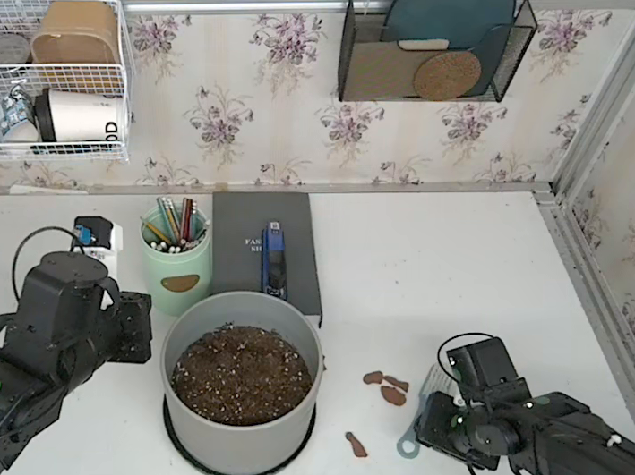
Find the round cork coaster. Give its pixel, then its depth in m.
(441, 77), 0.992 m
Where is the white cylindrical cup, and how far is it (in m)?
(60, 117), 0.937 m
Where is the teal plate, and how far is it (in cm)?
(473, 18), 95.0 cm
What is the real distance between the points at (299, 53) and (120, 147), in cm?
34.5
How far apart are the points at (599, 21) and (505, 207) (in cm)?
34.5
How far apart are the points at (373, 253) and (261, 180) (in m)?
0.272
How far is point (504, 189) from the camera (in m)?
1.270
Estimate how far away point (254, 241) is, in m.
1.098
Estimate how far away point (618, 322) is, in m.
1.101
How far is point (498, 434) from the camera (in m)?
0.649
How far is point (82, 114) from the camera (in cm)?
94.4
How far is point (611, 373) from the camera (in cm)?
98.2
